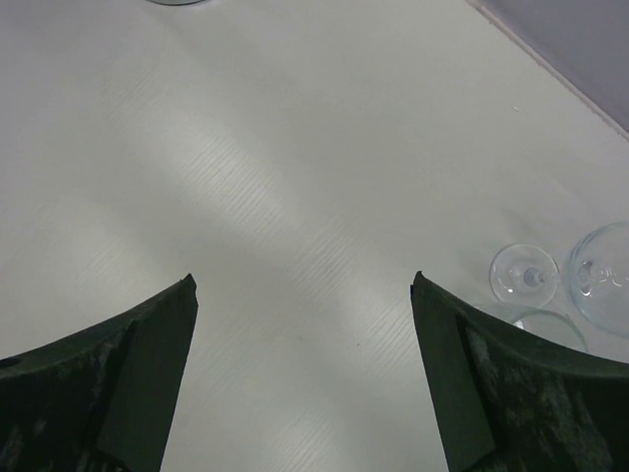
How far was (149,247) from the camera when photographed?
1.302 feet

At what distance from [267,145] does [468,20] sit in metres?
0.256

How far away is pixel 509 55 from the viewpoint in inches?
16.28

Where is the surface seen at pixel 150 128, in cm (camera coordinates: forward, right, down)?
(40.9, -17.0, -11.2)

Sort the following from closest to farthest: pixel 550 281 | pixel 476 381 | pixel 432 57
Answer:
pixel 476 381, pixel 550 281, pixel 432 57

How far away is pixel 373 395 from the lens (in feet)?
1.247

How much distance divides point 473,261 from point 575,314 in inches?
4.49

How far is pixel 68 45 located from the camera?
42.0cm

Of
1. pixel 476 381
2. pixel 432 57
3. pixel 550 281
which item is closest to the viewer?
pixel 476 381

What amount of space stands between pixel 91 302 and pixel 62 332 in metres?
0.040

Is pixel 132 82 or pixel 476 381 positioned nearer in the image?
pixel 476 381

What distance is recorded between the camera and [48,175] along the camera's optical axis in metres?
0.406

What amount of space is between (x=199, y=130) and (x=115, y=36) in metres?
0.140

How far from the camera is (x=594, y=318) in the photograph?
26.6 centimetres

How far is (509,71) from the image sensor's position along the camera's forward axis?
0.412 m

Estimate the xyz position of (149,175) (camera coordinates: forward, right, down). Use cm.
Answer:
(40.5, -16.9, -6.2)

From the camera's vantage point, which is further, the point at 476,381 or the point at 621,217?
the point at 621,217

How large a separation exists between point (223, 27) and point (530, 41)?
0.329 m

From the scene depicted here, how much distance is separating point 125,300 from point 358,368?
0.240 meters

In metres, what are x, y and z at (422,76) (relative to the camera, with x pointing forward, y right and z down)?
(0.412, 0.114, -0.168)

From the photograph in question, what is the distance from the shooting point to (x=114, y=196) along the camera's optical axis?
1.321 feet

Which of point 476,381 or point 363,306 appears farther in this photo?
point 363,306

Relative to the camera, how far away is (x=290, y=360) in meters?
0.384
